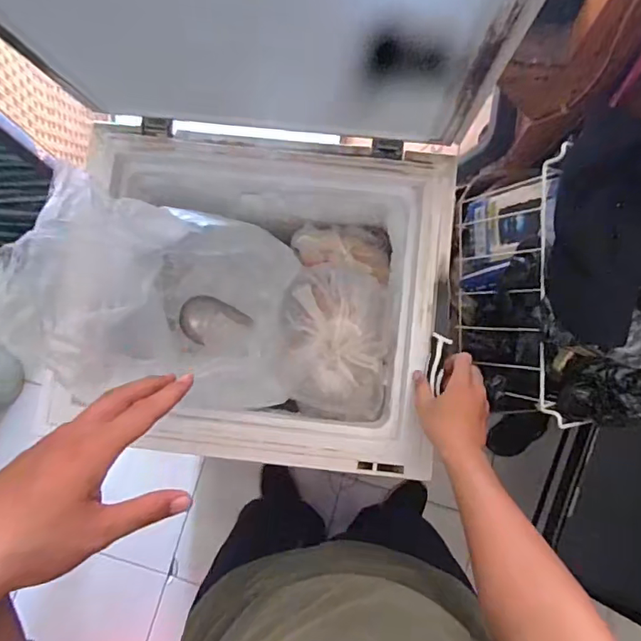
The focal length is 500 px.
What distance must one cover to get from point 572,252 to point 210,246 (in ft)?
1.537

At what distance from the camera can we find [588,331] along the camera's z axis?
0.629 metres

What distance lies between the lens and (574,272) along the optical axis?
62.8cm

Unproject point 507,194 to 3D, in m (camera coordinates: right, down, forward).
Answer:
(0.278, -0.186, 0.741)

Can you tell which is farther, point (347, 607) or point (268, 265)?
point (268, 265)

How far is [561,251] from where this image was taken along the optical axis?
62.9cm

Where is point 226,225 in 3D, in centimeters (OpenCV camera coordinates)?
(-12.5, -12.6, 68.1)

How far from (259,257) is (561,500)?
2.547ft

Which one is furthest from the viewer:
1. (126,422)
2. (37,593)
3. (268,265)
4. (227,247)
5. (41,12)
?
(37,593)

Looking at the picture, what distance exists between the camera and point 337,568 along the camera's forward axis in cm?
59.3

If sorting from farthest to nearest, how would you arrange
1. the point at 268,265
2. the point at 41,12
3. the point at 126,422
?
the point at 268,265 > the point at 41,12 > the point at 126,422

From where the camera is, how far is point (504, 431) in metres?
1.420

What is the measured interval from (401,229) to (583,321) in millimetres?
283

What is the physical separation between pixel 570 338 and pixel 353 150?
1.321 ft

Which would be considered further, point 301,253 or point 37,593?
point 37,593

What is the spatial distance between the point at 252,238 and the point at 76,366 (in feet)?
0.987

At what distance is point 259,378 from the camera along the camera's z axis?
2.488ft

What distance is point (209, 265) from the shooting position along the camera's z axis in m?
0.769

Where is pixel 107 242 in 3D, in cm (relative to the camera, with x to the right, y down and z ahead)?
(-26.2, -9.6, 62.8)

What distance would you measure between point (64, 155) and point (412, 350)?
0.999 m

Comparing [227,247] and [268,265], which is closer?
[227,247]

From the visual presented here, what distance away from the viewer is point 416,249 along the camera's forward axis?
719 mm

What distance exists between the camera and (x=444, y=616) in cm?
45.0
